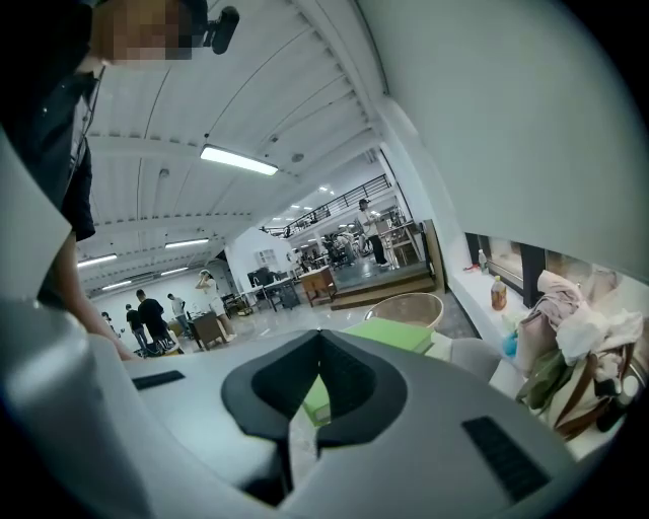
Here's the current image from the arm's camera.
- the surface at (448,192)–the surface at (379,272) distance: 2.2 metres
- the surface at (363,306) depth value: 2.5 metres
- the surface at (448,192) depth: 1.2 metres
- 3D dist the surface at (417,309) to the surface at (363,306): 1.3 metres
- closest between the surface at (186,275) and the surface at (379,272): the surface at (379,272)
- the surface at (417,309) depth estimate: 1.2 metres
